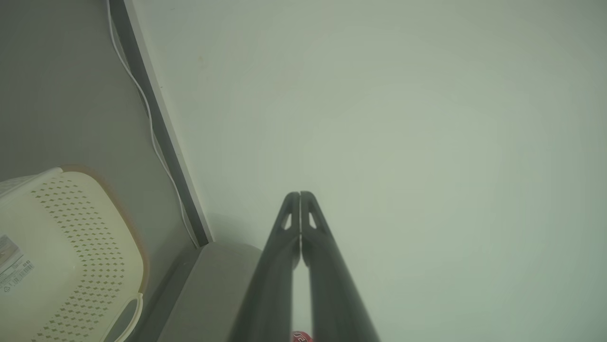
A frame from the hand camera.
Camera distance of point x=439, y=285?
approx. 101.5 centimetres
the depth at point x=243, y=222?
approx. 91.3 centimetres
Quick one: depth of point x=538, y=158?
approx. 70.3 centimetres
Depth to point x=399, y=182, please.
approx. 78.1 centimetres
